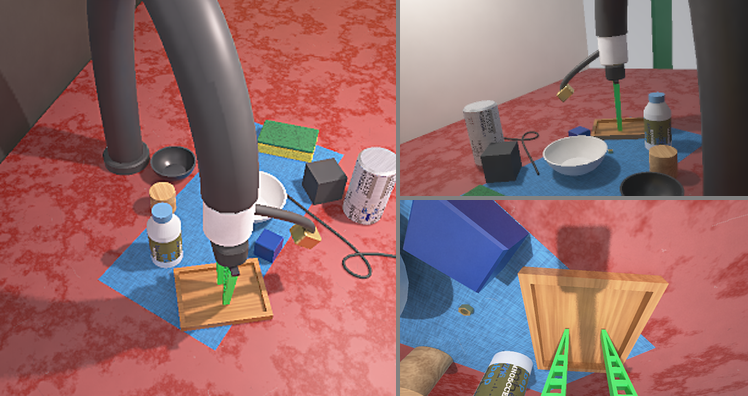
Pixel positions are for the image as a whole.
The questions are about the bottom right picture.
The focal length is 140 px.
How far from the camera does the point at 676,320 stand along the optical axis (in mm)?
129

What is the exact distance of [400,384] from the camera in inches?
5.35

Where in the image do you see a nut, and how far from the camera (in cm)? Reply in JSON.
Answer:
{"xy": [467, 307], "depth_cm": 12.1}

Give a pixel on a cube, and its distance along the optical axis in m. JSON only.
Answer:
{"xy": [463, 239], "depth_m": 0.056}

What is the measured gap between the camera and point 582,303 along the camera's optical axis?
0.378 ft

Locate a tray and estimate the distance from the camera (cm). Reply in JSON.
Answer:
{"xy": [587, 313], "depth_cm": 12.2}

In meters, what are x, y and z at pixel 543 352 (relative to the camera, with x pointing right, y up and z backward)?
(-0.036, -0.064, -0.161)

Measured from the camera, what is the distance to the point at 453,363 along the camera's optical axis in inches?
7.59

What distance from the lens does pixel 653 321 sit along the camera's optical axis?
13.1 centimetres

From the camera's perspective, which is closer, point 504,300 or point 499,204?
point 499,204

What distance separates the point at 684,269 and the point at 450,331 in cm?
22.6

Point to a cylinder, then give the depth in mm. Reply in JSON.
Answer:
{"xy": [422, 370], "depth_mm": 151}

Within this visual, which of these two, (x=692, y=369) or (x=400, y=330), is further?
(x=692, y=369)

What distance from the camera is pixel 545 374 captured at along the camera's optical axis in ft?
0.674

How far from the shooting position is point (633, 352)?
0.536 feet

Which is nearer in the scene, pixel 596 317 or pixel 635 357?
pixel 596 317

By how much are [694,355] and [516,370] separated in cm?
21.1

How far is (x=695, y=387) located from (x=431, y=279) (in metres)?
0.363

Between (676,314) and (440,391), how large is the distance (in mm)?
412

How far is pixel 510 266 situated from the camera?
100 millimetres

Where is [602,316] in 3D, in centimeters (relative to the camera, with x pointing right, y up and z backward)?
(2.6, -1.7, -12.4)
